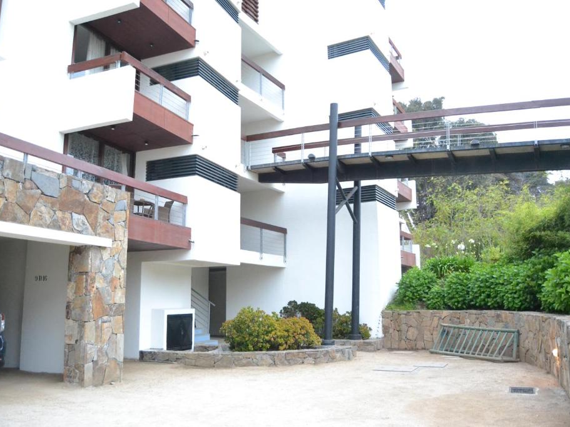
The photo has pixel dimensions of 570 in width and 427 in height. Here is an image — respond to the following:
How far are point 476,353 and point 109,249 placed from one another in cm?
920

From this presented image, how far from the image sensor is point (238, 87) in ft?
53.1

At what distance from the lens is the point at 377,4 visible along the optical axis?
1981 cm

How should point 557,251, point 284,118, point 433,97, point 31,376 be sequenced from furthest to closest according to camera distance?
point 433,97, point 284,118, point 557,251, point 31,376

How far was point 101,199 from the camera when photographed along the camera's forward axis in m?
9.39

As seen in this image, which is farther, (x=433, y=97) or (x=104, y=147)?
(x=433, y=97)

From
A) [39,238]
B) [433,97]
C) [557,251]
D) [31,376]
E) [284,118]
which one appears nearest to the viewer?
[39,238]

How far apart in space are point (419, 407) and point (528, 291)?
7.51 metres

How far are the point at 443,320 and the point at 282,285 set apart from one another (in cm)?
555

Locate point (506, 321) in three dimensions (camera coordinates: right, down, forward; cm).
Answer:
(568, 276, 1400)

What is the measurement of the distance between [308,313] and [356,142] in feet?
17.5

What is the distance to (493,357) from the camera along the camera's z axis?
1292 cm

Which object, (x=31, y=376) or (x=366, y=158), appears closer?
(x=31, y=376)

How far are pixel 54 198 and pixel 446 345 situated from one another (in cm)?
1074

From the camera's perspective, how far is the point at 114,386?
9131mm

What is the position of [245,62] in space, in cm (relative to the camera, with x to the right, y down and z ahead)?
(-126, -483, 1750)

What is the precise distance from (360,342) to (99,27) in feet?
35.4

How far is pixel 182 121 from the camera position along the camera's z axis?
13.5 m

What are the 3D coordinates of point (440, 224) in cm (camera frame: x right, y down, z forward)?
(850, 61, 2979)

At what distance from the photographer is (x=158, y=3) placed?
1276 centimetres

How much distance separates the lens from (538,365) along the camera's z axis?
11573 mm

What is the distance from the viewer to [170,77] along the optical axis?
14.6 meters

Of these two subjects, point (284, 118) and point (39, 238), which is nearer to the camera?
point (39, 238)
